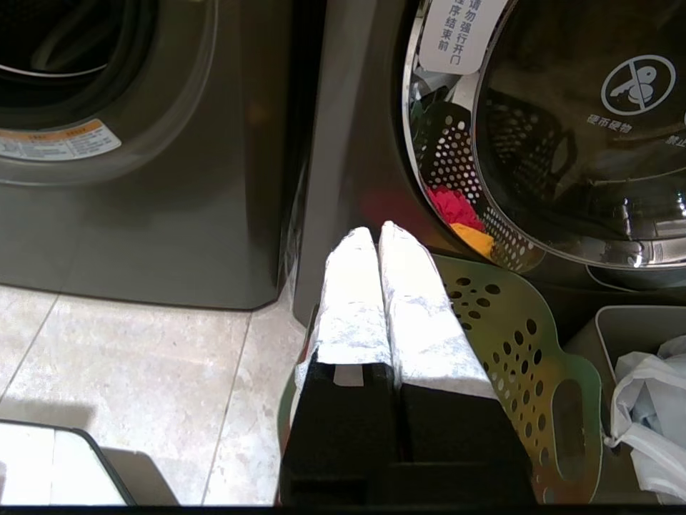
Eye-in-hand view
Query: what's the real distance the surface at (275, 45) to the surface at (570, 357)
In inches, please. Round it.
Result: 17
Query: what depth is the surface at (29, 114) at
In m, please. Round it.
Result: 0.53
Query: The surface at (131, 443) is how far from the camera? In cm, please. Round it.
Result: 68
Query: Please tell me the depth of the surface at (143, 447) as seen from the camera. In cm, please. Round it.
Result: 68
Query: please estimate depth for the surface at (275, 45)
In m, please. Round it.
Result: 0.43
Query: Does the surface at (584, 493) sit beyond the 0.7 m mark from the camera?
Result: No.
